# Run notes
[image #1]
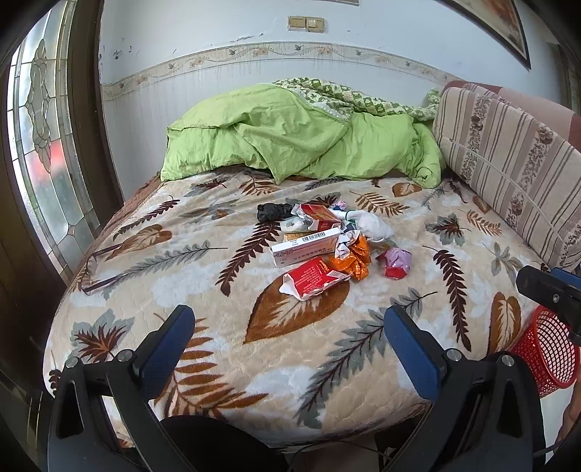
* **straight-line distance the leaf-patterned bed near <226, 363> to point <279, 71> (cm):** 107.9
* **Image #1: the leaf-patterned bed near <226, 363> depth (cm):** 22.6
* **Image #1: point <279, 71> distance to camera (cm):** 79.7
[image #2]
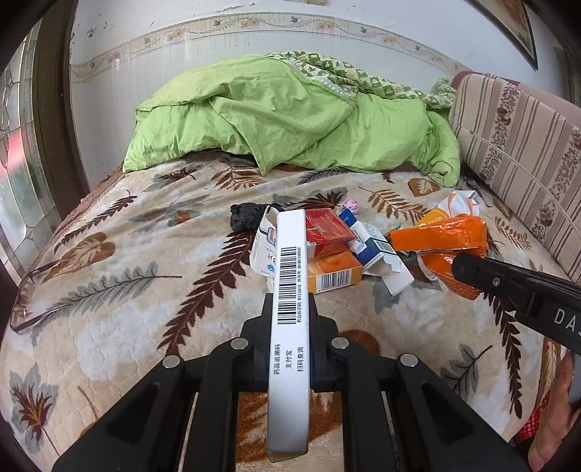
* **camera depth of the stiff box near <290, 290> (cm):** 8.8
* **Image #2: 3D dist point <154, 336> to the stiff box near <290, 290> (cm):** 17.5
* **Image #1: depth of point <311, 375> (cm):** 22.0
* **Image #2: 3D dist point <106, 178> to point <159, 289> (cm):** 58.7
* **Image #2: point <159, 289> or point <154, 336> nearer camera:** point <154, 336>
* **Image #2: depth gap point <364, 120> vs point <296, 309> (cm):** 47.7
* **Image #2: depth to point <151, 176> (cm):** 49.2
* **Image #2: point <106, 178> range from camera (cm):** 51.5
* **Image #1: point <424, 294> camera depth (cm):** 30.1
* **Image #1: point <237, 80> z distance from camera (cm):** 79.9
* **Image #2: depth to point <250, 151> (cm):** 48.0
